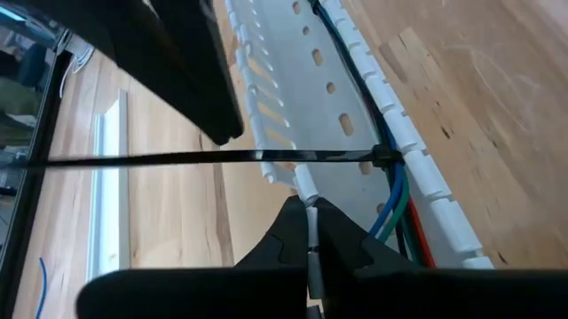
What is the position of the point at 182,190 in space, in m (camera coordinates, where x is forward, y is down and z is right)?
(0.242, 0.024, -0.088)

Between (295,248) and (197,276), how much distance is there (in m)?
0.035

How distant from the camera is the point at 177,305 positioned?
36 millimetres

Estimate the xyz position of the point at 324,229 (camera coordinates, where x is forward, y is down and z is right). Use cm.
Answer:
(8.1, 1.9, 1.1)

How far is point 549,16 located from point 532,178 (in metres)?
0.072

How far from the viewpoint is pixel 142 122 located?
1.058 feet

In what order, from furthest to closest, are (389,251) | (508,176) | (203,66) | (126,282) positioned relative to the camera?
(508,176) > (203,66) > (389,251) > (126,282)

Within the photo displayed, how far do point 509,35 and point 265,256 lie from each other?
15.0 centimetres

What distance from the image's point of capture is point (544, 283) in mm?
36

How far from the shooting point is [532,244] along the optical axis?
0.366 feet

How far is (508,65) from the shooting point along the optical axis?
0.425 ft

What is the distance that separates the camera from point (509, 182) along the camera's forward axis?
120 millimetres

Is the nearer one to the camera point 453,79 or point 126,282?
point 126,282

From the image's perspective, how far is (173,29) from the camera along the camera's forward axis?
0.077 m

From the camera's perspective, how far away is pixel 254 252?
0.065 meters

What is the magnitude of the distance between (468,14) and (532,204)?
9.6cm

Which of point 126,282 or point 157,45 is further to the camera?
point 157,45
